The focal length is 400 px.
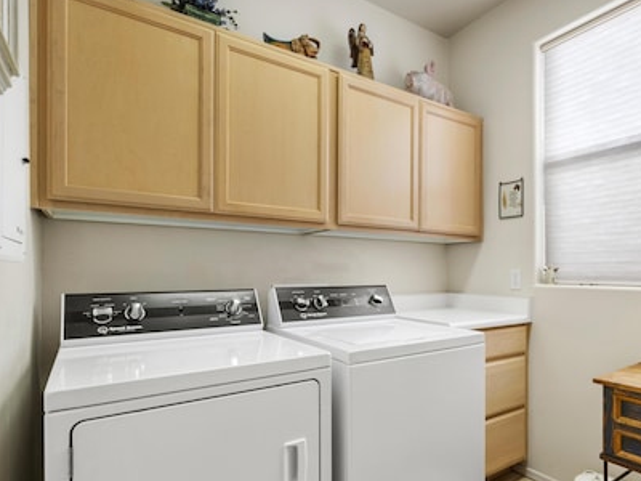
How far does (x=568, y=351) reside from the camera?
79.2 inches

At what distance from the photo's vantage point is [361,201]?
213 centimetres

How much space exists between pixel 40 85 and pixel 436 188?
1.90 m

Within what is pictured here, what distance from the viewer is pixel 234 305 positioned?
1847 millimetres

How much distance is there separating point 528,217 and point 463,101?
1026mm

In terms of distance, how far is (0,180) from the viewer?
3.44ft

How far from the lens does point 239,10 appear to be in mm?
2249

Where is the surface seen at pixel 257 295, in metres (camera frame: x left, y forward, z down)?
(0.30, 2.04, 0.29)

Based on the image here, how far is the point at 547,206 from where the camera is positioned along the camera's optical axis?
228 centimetres

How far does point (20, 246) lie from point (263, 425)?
2.85 feet

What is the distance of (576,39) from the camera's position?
2.18 meters

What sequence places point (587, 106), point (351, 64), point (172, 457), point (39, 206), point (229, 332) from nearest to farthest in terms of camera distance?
point (172, 457)
point (39, 206)
point (229, 332)
point (587, 106)
point (351, 64)

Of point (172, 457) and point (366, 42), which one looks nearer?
point (172, 457)

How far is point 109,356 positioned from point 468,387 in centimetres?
137

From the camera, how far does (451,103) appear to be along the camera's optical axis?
2.66m

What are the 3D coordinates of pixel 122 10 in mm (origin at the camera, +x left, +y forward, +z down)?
(715, 1662, -844)

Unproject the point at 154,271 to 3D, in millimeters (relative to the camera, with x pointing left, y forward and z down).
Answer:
(749, 1948, 159)

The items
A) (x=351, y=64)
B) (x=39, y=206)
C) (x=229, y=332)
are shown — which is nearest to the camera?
(x=39, y=206)

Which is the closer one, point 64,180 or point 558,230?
point 64,180

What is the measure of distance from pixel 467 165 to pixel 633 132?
92 centimetres

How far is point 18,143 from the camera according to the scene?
50.7 inches

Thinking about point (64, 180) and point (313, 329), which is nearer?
point (64, 180)

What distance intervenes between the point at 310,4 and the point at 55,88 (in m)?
1.52
